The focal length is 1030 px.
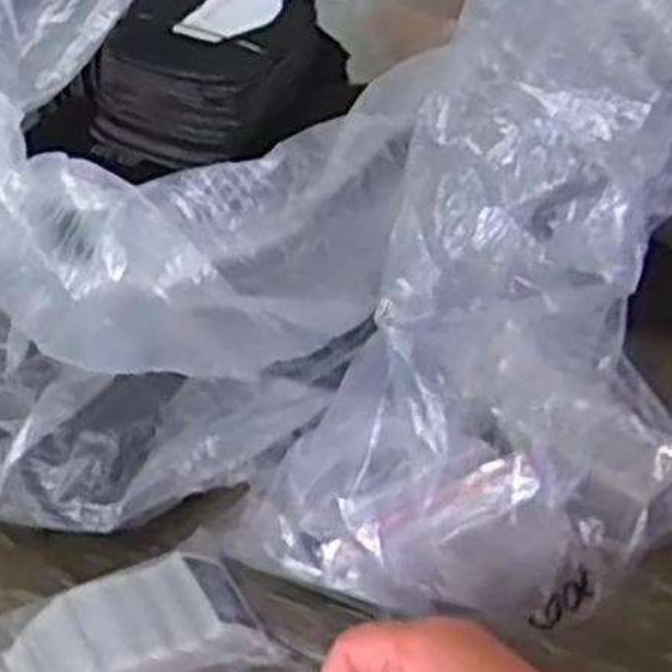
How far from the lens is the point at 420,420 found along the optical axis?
43.5cm

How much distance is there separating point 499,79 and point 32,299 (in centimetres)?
22.8

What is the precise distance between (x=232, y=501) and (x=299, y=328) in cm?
12.3

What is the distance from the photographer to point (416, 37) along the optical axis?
33.27 inches

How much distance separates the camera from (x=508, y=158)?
1.406 feet

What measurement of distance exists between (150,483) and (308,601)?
97 mm

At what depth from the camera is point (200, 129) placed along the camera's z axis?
64.2 centimetres

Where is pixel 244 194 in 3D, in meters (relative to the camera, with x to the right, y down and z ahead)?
(-0.039, -0.060, 0.434)

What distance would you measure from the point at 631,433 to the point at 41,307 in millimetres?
297

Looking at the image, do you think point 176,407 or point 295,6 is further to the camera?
point 295,6

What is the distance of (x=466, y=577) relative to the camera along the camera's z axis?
0.49 meters

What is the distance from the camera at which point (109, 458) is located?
505mm

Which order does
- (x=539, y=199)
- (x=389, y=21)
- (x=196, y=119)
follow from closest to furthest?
(x=539, y=199) → (x=196, y=119) → (x=389, y=21)

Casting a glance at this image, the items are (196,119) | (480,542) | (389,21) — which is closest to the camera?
(480,542)

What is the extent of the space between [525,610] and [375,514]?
95 millimetres

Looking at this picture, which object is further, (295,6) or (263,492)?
(295,6)

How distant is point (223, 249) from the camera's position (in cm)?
43.2

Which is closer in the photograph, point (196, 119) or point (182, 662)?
point (182, 662)

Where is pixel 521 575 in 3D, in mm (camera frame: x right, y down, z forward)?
(86, 113, 502)

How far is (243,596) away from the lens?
0.51 metres

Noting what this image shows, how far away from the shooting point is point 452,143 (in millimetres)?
440

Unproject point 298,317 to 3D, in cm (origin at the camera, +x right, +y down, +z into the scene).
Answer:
(-1.8, -0.9, 49.5)

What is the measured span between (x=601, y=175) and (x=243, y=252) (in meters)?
0.15
